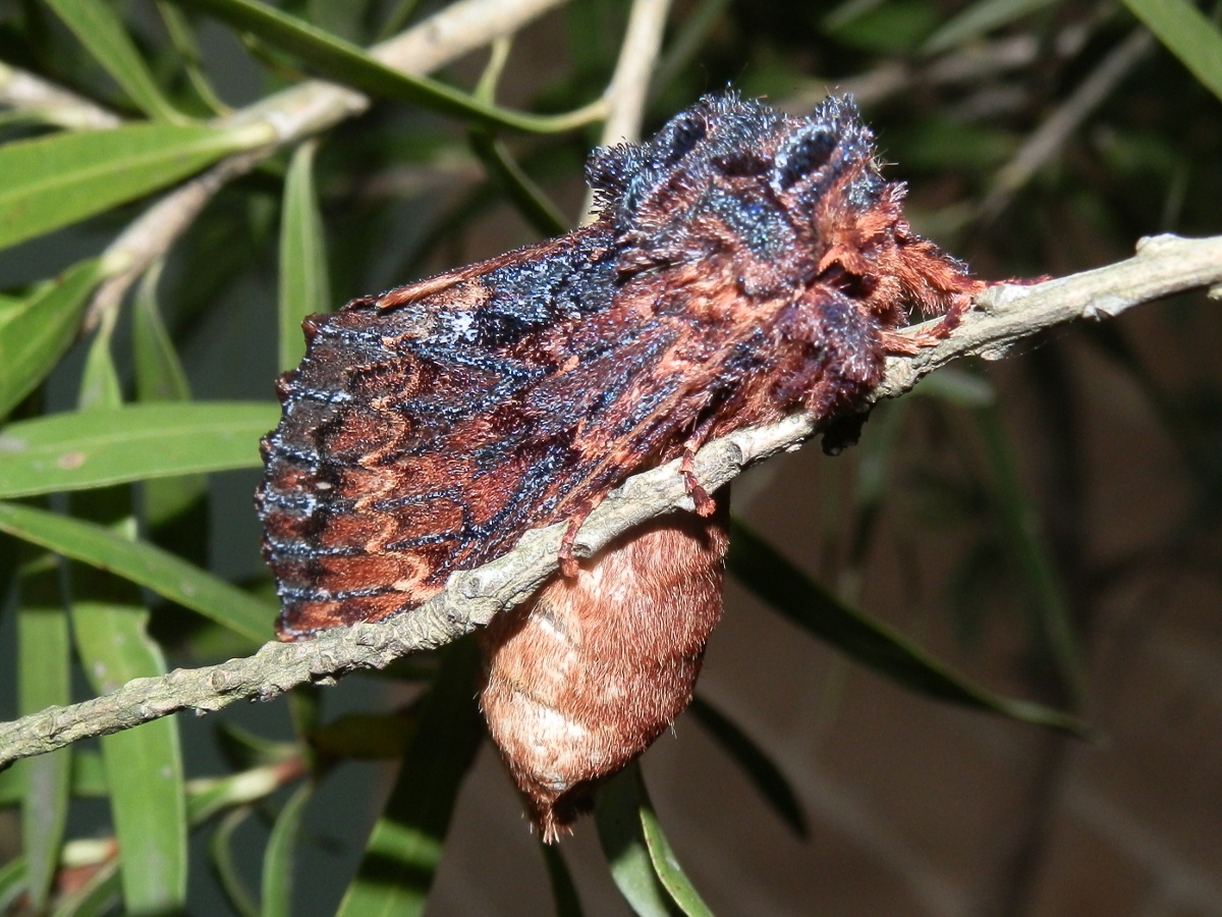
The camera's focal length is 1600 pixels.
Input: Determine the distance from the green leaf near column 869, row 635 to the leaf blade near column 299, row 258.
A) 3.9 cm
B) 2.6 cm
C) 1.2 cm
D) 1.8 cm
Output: A
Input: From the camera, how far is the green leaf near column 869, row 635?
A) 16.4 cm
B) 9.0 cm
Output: B
